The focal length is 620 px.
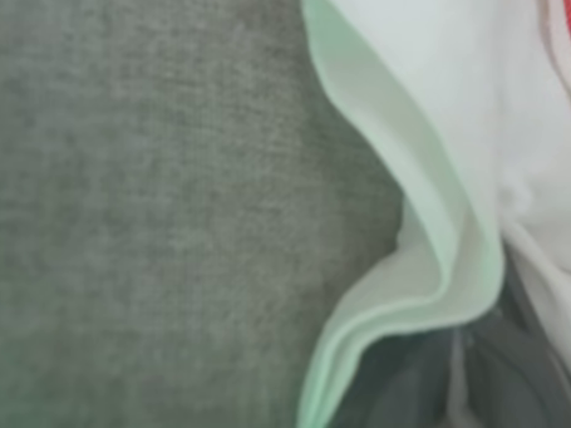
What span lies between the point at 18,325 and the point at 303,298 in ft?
0.089

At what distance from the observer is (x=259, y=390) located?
0.071m

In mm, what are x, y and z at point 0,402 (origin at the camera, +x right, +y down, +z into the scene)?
(-25, 17, 67)

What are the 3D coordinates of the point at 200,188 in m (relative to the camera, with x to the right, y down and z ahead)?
(-0.009, -0.003, 0.074)

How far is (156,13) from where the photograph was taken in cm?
7.8

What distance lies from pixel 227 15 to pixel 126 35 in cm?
1.2

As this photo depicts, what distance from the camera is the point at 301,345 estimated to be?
0.241ft

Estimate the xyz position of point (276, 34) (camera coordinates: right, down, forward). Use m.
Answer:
(-0.001, -0.023, 0.080)

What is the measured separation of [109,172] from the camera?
7.3 centimetres

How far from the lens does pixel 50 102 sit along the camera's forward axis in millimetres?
73

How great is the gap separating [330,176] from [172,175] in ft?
0.059

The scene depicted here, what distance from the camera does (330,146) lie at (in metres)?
0.079

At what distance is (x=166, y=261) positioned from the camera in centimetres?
7.2

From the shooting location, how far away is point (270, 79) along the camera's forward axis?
79 mm

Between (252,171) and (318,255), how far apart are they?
0.49 inches

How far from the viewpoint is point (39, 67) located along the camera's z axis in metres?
0.074
